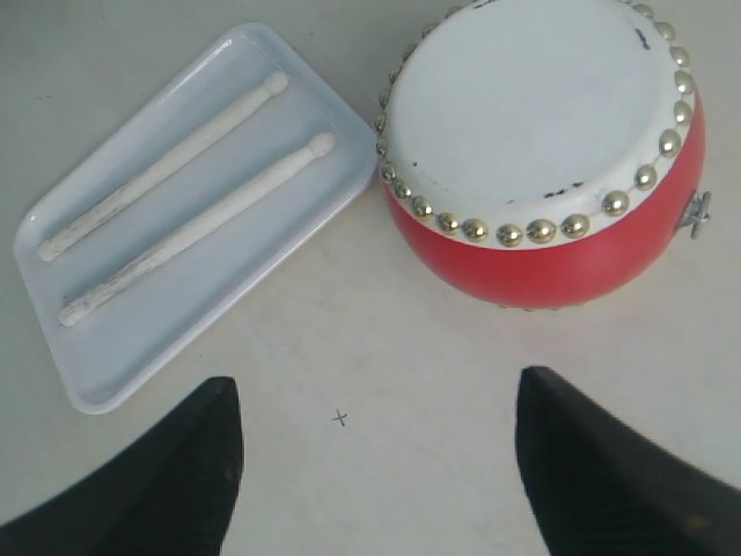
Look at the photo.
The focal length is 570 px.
fingertips to the drumstick seen at (x=273, y=86) ... 32.9 cm.
Up/down to aim the jaws at the drum seen at (x=541, y=124) (camera frame) ... Up.
the drum seen at (x=541, y=124) forward offset from fingertips along the gripper's pointing direction ... 11.3 cm.
